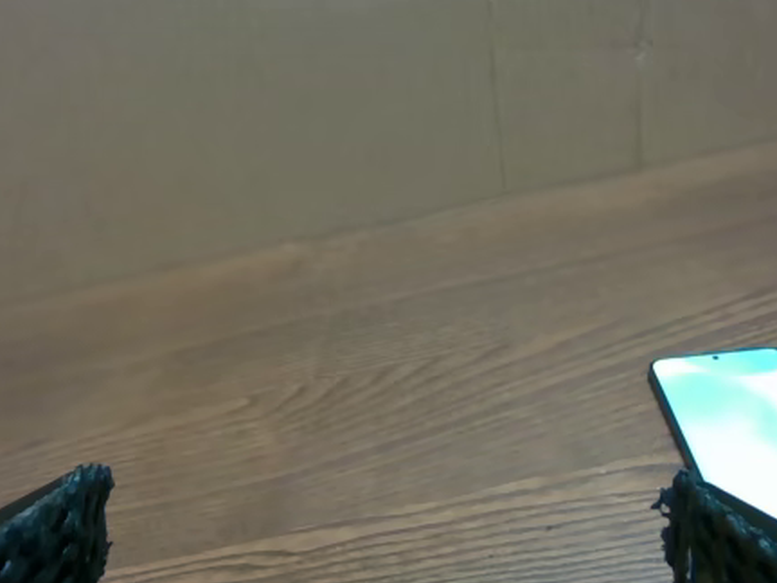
Along where the gripper points, the separation between its tips and the phone is 15.1 cm.
Measured sideways from the fingers, the position of the phone is 18.0 cm to the right.
